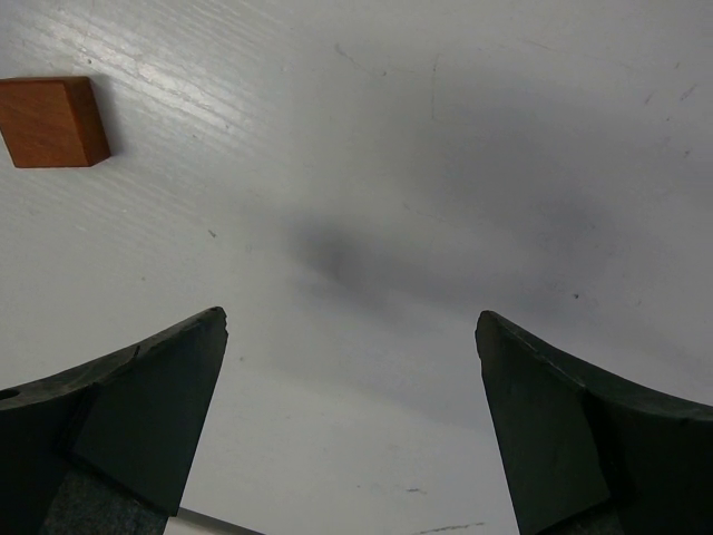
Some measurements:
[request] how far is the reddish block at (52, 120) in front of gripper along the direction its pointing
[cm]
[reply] 5.4 cm.
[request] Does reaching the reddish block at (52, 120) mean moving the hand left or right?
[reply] Left.
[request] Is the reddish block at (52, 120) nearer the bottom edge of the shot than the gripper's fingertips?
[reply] No.
